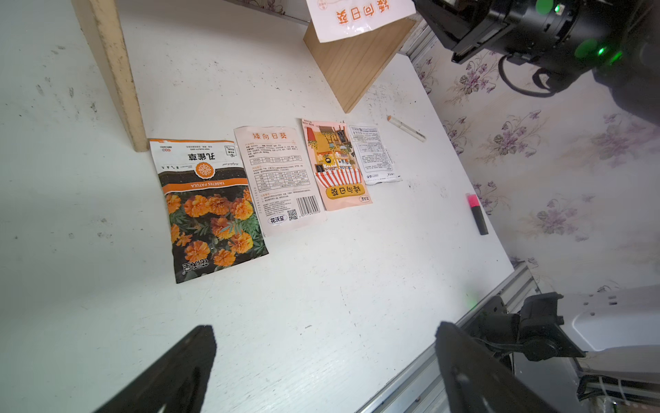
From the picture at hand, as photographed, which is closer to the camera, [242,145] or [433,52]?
[242,145]

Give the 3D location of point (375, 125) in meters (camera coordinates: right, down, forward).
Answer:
(0.120, -0.175, 0.556)

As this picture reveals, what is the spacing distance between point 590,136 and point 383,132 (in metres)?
0.498

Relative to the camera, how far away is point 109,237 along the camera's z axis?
0.250 meters

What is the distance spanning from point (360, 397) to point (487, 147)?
737mm

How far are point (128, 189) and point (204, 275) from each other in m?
0.130

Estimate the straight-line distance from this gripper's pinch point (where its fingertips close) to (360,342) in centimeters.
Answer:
29.6

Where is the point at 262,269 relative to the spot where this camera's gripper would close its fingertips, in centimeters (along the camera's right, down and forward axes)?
(-8.7, 3.4, 22.0)

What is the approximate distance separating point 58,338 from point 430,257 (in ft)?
1.767

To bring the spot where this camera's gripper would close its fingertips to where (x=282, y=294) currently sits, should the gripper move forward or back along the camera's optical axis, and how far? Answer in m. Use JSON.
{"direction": "forward", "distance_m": 0.222}

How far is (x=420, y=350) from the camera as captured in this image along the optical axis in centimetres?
39.4

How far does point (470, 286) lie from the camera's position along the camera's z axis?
0.521 meters

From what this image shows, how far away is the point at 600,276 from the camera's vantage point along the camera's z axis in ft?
1.886

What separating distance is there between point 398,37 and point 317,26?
22.2cm

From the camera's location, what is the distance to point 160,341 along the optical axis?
0.241 metres

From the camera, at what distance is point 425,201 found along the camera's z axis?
21.58 inches

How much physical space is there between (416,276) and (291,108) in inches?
15.24

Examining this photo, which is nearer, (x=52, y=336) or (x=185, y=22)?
(x=52, y=336)

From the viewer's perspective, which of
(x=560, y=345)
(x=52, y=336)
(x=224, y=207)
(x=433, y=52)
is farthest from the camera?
(x=433, y=52)

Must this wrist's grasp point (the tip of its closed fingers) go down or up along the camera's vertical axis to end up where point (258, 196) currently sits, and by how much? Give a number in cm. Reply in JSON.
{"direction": "up", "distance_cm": 6.0}

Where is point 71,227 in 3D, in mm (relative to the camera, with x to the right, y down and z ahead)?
(-263, 23, 238)

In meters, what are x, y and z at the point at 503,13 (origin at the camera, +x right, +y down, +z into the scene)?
(0.154, -0.155, 0.201)

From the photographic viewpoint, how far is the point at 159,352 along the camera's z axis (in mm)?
238

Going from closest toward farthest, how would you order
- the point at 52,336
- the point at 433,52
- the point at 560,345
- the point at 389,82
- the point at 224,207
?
the point at 52,336 < the point at 224,207 < the point at 560,345 < the point at 389,82 < the point at 433,52

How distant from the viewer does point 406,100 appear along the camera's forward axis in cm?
67.5

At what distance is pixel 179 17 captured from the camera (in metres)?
0.393

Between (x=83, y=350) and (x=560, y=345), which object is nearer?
(x=83, y=350)
